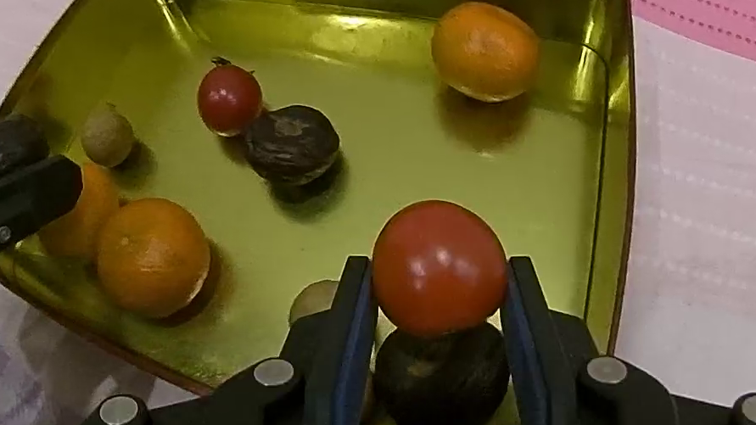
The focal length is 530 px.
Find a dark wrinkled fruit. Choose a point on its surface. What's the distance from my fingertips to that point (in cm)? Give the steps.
Where the fingertips would meet: pixel (439, 287), depth ≈ 12.9 cm
Dark wrinkled fruit: pixel (291, 143), depth ≈ 18.0 cm
Ahead = object depth - fingertip depth = 18.0 - 12.9 = 5.1 cm
Right of the fingertips ≈ -5.2 cm
Down from the fingertips ≈ -3.6 cm
Straight-line distance = sqrt(ahead^2 + right^2 + down^2) = sqrt(5.1^2 + (-5.2)^2 + (-3.6)^2) = 8.1 cm
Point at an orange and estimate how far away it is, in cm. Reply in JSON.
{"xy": [154, 262], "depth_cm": 14.9}
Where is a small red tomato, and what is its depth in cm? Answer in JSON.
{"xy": [229, 94], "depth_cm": 19.4}
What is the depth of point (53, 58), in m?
0.189
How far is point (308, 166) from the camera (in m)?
0.181
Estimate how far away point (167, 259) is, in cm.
15.2
